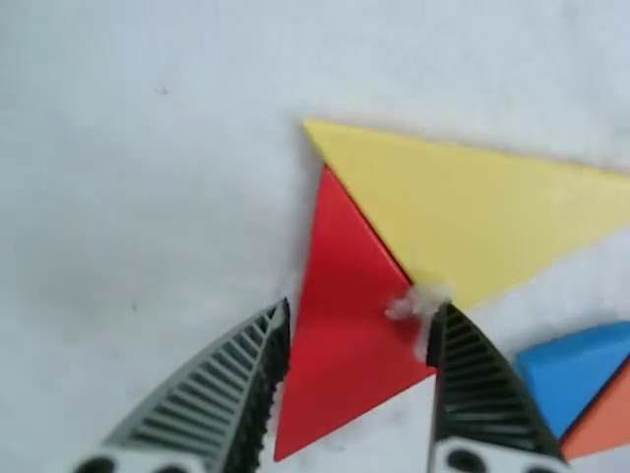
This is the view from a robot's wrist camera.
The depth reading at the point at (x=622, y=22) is 10.5 centimeters.
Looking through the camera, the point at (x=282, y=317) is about 11.6 centimeters away.
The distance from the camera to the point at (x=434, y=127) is 11.4 centimeters.
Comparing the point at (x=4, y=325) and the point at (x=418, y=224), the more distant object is the point at (x=4, y=325).
